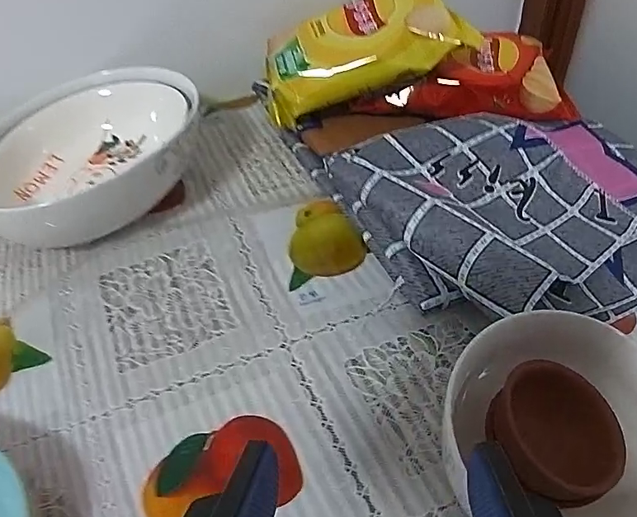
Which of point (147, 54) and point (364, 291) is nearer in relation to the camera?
point (364, 291)

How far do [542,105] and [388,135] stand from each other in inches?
6.12

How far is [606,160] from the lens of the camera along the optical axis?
1.177 feet

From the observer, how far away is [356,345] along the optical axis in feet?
0.944

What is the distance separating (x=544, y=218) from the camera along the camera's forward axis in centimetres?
32.6

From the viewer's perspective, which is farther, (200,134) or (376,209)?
(200,134)

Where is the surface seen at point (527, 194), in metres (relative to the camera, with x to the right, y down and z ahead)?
(0.147, -0.049, 0.340)

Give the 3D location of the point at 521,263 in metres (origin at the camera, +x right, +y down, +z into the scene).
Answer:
(0.104, 0.001, 0.248)

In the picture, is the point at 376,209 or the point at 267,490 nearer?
the point at 267,490

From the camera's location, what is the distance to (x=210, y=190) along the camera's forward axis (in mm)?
390

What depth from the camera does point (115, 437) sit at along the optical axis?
247 millimetres

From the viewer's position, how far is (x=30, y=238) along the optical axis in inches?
12.14

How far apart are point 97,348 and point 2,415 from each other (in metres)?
0.076

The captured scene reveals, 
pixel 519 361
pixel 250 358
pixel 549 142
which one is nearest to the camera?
pixel 519 361

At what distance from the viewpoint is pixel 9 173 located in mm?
365

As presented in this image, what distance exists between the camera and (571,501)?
17.5cm

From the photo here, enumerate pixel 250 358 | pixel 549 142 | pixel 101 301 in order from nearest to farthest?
pixel 250 358, pixel 101 301, pixel 549 142

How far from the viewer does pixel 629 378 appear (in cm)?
21.3

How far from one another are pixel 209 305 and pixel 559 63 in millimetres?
543

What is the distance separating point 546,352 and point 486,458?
0.152 metres

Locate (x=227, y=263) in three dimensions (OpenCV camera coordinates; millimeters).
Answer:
(-60, 3, 333)

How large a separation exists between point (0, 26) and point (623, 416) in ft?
1.774

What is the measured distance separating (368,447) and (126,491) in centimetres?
12.8
